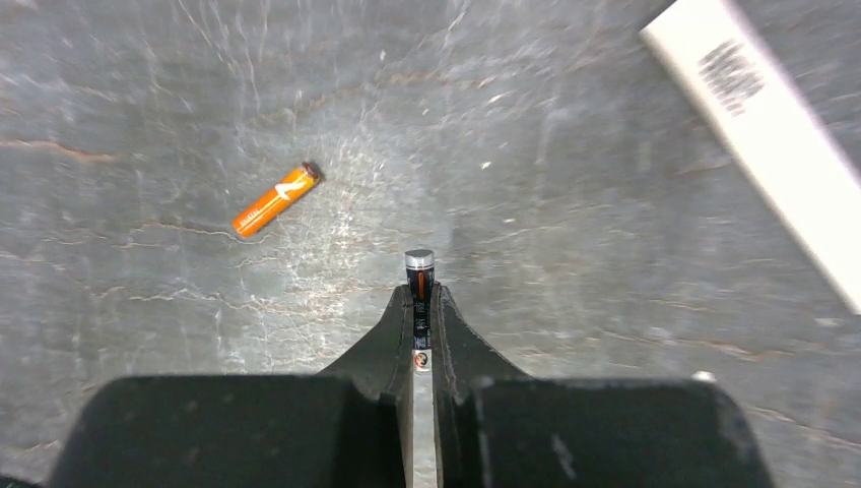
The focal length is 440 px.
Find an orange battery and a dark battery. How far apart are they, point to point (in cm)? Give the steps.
Orange battery: pixel (303, 177), depth ~ 18.6 cm
Dark battery: pixel (419, 256), depth ~ 14.1 cm
Offset across the image ~ 6.0 cm
Depth offset = 18.6 - 14.1 = 4.5 cm
Total distance = sqrt(offset across the image**2 + depth offset**2) = sqrt(6.0**2 + 4.5**2) = 7.5 cm
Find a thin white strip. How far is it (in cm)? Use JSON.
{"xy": [704, 41], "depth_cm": 17.0}
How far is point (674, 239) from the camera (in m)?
0.186
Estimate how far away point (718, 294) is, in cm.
18.9
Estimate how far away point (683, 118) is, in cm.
17.8
